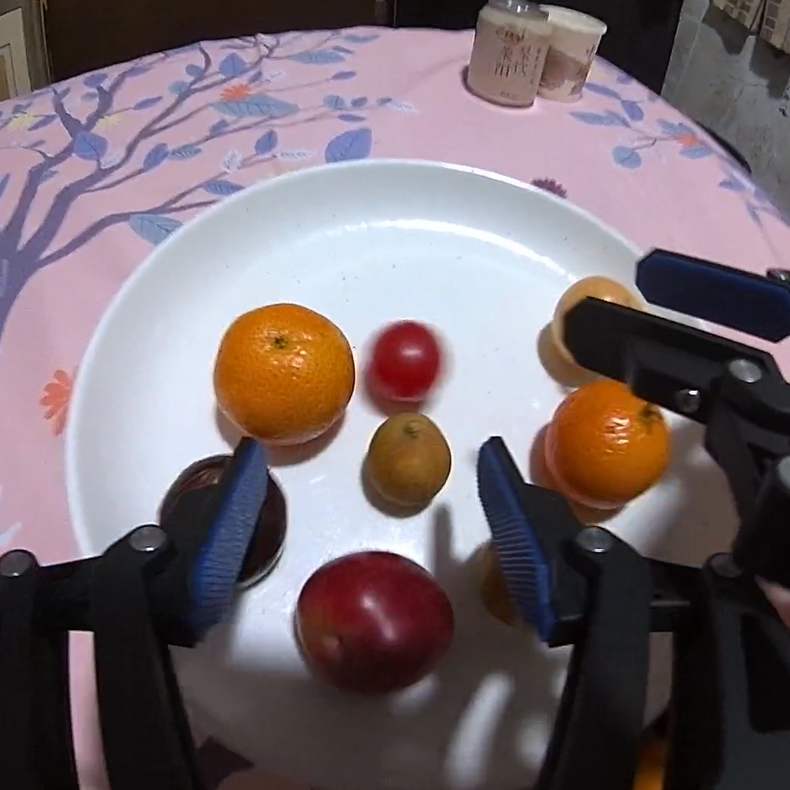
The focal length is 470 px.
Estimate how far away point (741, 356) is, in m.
0.073
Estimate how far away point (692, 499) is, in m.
0.148
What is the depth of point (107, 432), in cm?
13.4
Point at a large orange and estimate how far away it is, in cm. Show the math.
Location: (285, 373)
Edge pixels: (216, 353), (351, 398)
Span in the image = √((351 - 216)² + (398 - 353)²) = 142 px
Actual span ≈ 4.5 cm
Depth = focal length × actual span / span in the image = 470 × 4.5 / 142 = 14.9 cm
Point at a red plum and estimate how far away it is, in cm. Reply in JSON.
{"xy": [375, 621], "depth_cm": 9.5}
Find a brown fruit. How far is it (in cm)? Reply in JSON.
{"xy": [407, 460], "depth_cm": 13.5}
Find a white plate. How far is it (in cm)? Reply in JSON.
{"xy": [377, 176], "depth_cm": 22.4}
